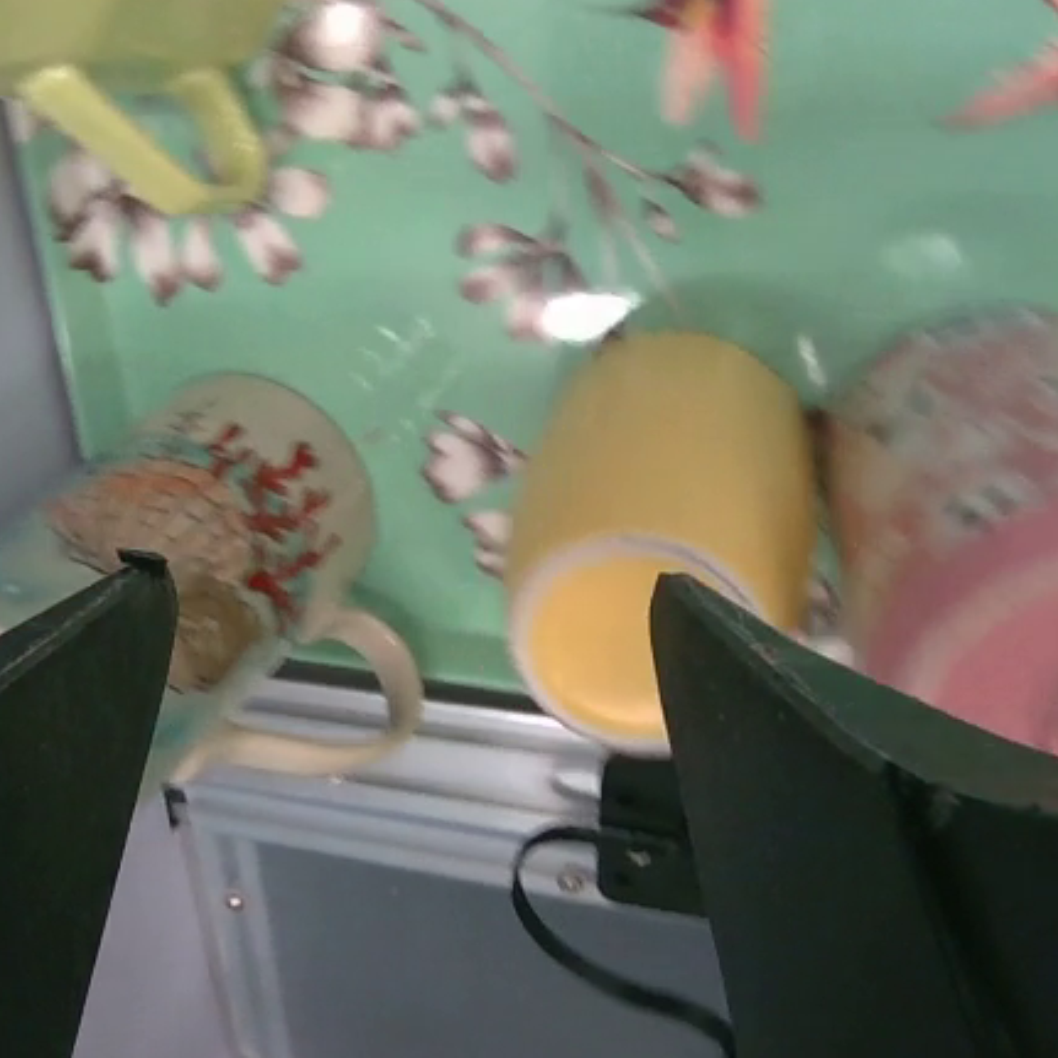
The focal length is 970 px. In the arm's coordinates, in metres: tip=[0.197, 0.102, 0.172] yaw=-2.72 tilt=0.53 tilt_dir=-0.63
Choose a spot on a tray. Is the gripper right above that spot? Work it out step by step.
Tray: pixel (519, 143)
Spot straight below the gripper: (580, 327)
Error right in the image ≈ -0.020 m
Error up in the image ≈ 0.052 m
Image right, in the arm's axes = (cos(yaw), sin(yaw)) = (cos(-2.72), sin(-2.72)) = (-0.912, -0.409)
Image up, in the arm's axes = (-sin(yaw), cos(yaw)) = (0.409, -0.912)
Move = error right × image right + error up × image up = -0.020 × (-0.912, -0.409) + 0.052 × (0.409, -0.912) = (0.040, -0.039) m
Target = tip + move = (0.197, 0.102) + (0.040, -0.039) = (0.237, 0.063) m
Distance to move = √(0.040² + (-0.039)²) = 0.056 m
Lined up (within 0.02 m)? 0.056 ≥ 0.02, so no
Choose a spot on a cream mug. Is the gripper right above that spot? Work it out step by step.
Cream mug: pixel (244, 487)
Spot straight below the gripper: (580, 327)
Error right in the image ≈ -0.085 m
Error up in the image ≈ -0.041 m
Image right, in the arm's axes = (cos(yaw), sin(yaw)) = (cos(-2.72), sin(-2.72)) = (-0.912, -0.409)
Image up, in the arm's axes = (-sin(yaw), cos(yaw)) = (0.409, -0.912)
Move = error right × image right + error up × image up = -0.085 × (-0.912, -0.409) + (-0.041) × (0.409, -0.912) = (0.061, 0.072) m
Target = tip + move = (0.197, 0.102) + (0.061, 0.072) = (0.258, 0.174) m
Distance to move = √(0.061² + 0.072²) = 0.094 m
Lined up (within 0.02 m)? 0.094 ≥ 0.02, so no
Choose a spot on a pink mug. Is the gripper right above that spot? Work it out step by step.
Pink mug: pixel (1029, 494)
Spot straight below the gripper: (580, 327)
Error right in the image ≈ 0.098 m
Error up in the image ≈ 0.005 m, after correcting for the viewing angle (in raw pixels, the point is below the landing spot)
Image right, in the arm's axes = (cos(yaw), sin(yaw)) = (cos(-2.72), sin(-2.72)) = (-0.912, -0.409)
Image up, in the arm's axes = (-sin(yaw), cos(yaw)) = (0.409, -0.912)
Move = error right × image right + error up × image up = 0.098 × (-0.912, -0.409) + 0.005 × (0.409, -0.912) = (-0.087, -0.045) m
Target = tip + move = (0.197, 0.102) + (-0.087, -0.045) = (0.110, 0.057) m
Distance to move = √((-0.087)² + (-0.045)²) = 0.098 m
Lined up (within 0.02 m)? 0.098 ≥ 0.02, so no
